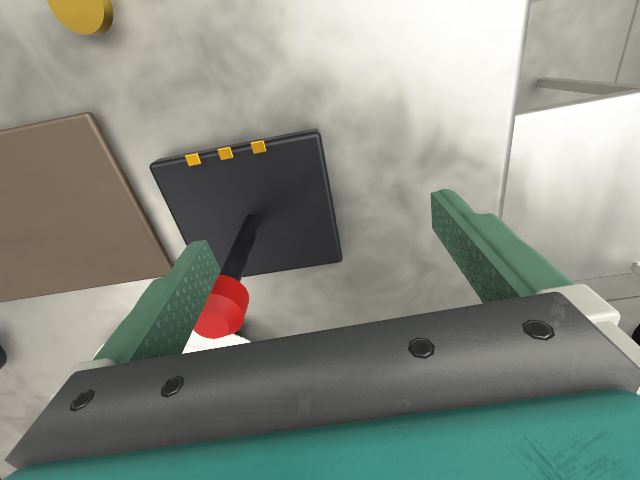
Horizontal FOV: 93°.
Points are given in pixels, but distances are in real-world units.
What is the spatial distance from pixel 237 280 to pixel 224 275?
21 mm

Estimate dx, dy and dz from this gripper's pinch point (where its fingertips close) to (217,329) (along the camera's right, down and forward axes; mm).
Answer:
(-60, 56, 29)

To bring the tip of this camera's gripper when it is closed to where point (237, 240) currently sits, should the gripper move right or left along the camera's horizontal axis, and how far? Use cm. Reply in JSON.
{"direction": "left", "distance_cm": 6.7}

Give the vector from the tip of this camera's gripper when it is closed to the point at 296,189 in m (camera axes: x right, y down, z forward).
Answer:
(-0.021, -0.044, 0.133)

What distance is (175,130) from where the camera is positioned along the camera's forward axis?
280mm

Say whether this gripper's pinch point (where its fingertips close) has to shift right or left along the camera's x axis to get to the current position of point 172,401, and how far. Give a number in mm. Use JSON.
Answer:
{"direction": "left", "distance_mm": 28}

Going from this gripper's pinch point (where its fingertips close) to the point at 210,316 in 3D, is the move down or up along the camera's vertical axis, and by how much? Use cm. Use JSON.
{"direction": "down", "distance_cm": 4.7}

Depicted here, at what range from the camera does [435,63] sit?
0.832 feet

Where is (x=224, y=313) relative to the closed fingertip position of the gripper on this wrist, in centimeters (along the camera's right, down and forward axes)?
(-5.5, 4.6, 2.5)

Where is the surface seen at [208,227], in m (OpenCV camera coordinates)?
(-0.112, -0.013, 0.306)

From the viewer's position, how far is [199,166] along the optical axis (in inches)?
10.81

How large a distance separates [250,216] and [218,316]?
0.429 ft

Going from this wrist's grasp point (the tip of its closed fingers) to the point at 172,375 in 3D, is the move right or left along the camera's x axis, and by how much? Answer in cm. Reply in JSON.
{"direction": "left", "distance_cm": 3.1}

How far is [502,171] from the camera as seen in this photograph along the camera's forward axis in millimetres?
301

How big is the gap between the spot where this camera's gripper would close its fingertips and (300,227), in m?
0.155

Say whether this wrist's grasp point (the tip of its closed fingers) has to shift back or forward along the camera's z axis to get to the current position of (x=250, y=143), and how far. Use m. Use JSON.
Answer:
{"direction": "forward", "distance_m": 0.117}

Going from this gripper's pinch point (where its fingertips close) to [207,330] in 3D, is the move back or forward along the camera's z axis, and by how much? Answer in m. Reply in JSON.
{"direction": "forward", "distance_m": 0.029}

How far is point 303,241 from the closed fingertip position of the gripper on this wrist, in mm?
163

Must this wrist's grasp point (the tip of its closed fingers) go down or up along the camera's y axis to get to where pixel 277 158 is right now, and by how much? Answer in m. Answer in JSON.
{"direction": "up", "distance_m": 0.069}
